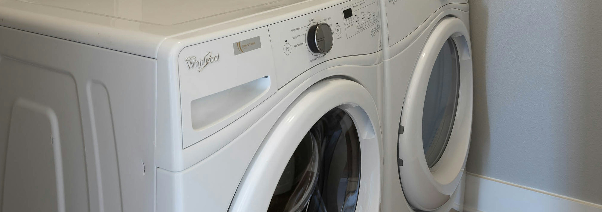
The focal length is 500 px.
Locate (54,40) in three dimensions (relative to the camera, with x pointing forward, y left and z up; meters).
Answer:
(0.56, 0.27, 0.07)

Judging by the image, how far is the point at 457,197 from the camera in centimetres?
141

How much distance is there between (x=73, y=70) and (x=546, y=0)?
4.15 ft

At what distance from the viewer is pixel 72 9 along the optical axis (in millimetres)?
622

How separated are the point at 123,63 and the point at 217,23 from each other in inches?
4.1

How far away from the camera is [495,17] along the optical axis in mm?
1453

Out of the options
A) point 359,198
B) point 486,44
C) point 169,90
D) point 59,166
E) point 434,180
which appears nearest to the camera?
point 169,90

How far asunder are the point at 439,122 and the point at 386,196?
462mm

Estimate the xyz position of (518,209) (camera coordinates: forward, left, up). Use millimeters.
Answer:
(1617, -716, -341)

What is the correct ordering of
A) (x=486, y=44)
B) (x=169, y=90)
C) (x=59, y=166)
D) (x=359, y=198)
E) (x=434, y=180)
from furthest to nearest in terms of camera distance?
(x=486, y=44) → (x=434, y=180) → (x=359, y=198) → (x=59, y=166) → (x=169, y=90)

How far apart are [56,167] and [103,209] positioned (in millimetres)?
87

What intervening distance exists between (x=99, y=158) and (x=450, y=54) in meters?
0.96

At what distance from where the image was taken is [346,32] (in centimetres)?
71

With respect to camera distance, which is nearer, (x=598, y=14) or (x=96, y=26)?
(x=96, y=26)

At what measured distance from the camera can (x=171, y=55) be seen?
1.50ft

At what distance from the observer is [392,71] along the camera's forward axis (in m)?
0.85

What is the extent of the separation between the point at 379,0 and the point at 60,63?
0.50m

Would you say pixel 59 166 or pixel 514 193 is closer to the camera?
pixel 59 166

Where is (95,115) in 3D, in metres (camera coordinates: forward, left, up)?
(0.54, 0.22, -0.01)

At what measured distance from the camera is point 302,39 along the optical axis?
0.61 m

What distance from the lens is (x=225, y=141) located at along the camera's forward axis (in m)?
0.52

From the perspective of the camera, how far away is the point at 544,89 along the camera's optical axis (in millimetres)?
1454

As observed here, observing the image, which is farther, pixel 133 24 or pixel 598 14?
pixel 598 14
